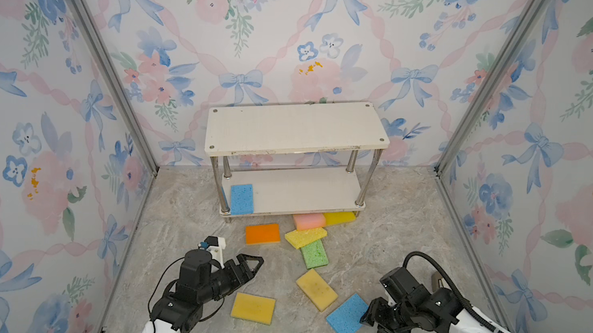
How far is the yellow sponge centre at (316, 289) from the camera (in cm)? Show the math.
Edge pixels: (301, 274), (331, 304)
Real size ≈ 12.1 cm
Apparent size = sqrt((331 - 301)^2 + (304 - 274)^2) = 42 px
Focal length ≈ 300 px
Depth = focal length * real size / apparent size = 300 * 12.1 / 42 = 86.4 cm
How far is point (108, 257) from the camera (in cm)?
95.6
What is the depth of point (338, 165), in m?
1.261
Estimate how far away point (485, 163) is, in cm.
102.2
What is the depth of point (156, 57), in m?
0.920
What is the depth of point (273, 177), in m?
1.114
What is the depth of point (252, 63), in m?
0.940
